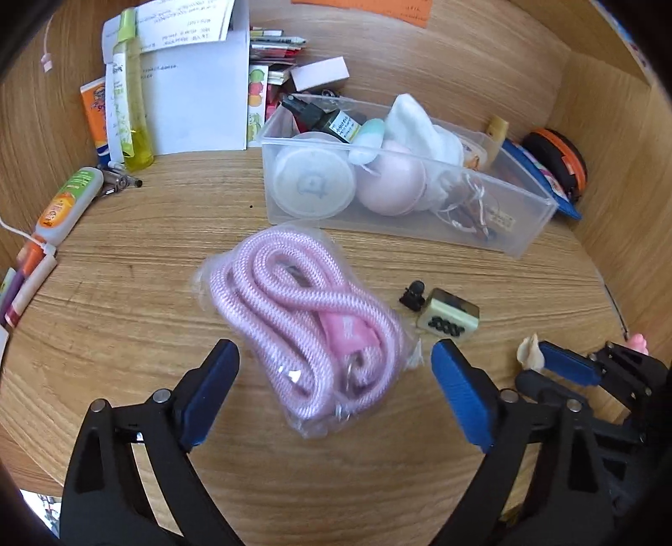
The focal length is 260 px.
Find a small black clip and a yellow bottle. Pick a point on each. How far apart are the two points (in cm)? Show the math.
Small black clip: pixel (411, 298), depth: about 16.2 cm
Yellow bottle: pixel (134, 133), depth: about 20.3 cm
Difference across the image: about 34.3 cm
Depth difference = 20.3 - 16.2 = 4.1 cm
Total distance = sqrt(difference across the image^2 + depth difference^2) = sqrt(34.3^2 + 4.1^2) = 34.5 cm
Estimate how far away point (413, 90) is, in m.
0.339
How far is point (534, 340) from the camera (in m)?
0.132
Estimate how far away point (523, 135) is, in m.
0.377
